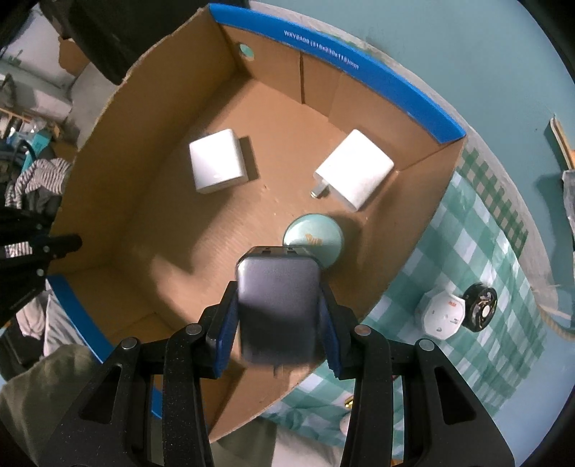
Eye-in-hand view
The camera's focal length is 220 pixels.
Q: Does the gap between the lens and the surface at x=265, y=143 exceed 50 cm?
A: No.
Q: Which of the grey charger at pixel x=277, y=287 and the surface at x=178, y=138 is at the greater distance from the camera?
A: The surface at x=178, y=138.
Q: Give a pixel on the teal tin, and its distance along the optical axis in centimetres.
A: x=313, y=237, 15 cm
